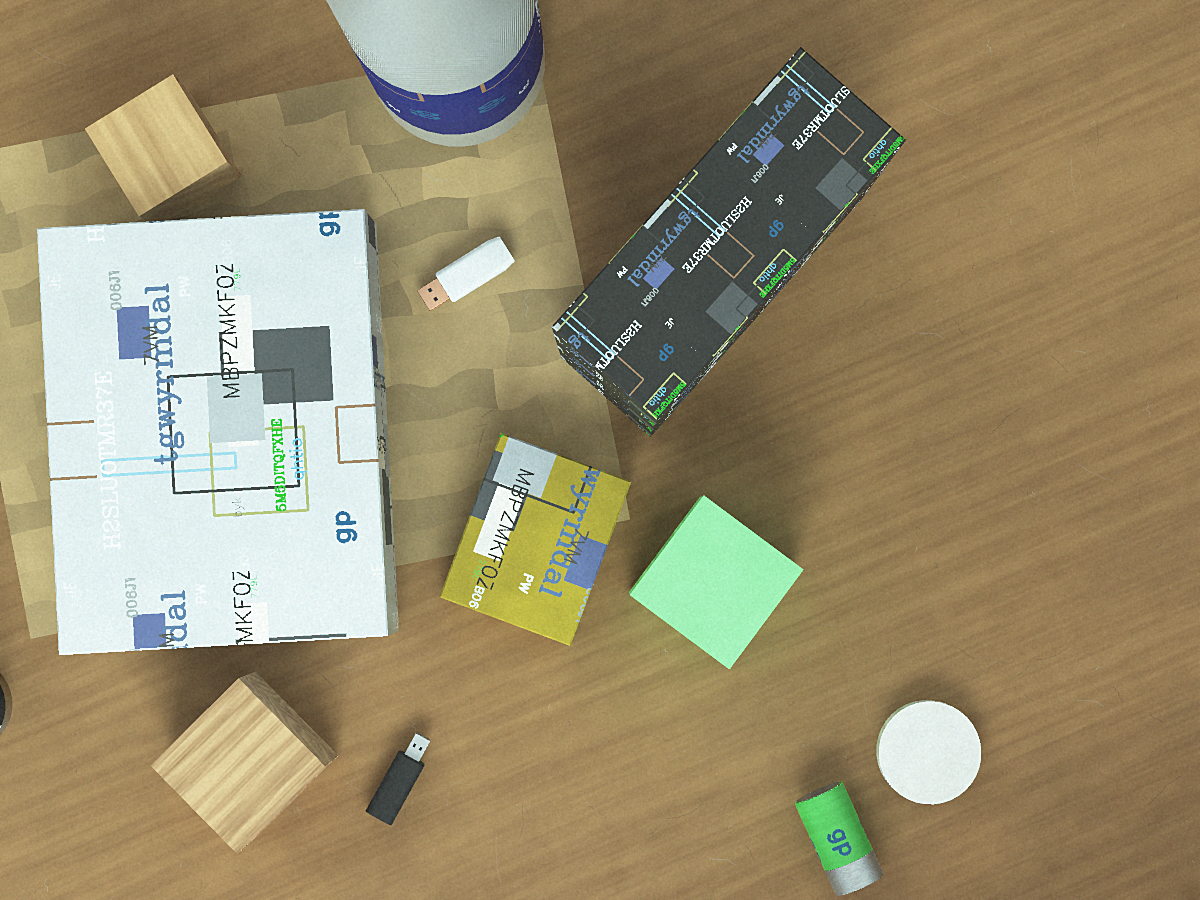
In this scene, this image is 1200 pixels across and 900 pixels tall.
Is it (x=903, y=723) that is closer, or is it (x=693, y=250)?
(x=693, y=250)

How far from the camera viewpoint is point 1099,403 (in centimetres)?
129.7

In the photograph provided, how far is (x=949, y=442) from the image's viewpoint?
4.255 feet

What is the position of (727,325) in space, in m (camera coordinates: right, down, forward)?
(0.054, -0.053, 1.098)

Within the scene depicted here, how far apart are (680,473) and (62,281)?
0.316m

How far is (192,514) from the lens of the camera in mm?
1234

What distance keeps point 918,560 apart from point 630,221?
223mm

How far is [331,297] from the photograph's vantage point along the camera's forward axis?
123.7 centimetres

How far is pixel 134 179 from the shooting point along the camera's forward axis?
49.32 inches

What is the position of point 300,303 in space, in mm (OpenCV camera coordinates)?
(-143, -70, 1237)

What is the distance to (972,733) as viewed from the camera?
1280mm

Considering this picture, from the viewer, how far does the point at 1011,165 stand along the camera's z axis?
1.301m

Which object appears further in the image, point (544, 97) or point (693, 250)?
point (544, 97)

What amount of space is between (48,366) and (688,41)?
0.356 metres

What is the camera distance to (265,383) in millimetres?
1236

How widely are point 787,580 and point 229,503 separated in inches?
10.56
